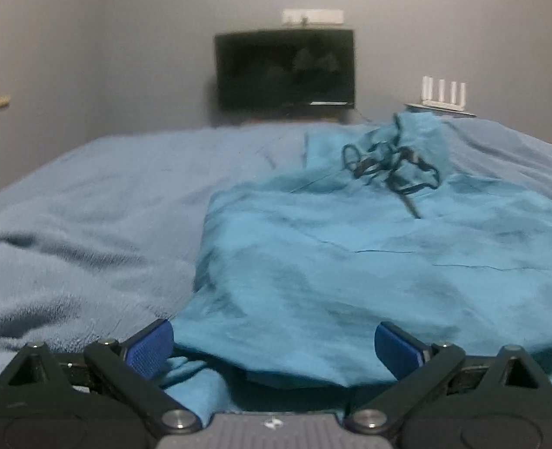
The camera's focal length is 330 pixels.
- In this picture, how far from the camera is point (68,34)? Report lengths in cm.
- approximately 167.0 centimeters
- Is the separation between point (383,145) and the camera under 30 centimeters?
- no
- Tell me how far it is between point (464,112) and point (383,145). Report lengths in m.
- approximately 1.412 meters
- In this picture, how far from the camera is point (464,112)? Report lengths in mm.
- approximately 1568 millimeters
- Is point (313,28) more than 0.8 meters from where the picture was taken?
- yes
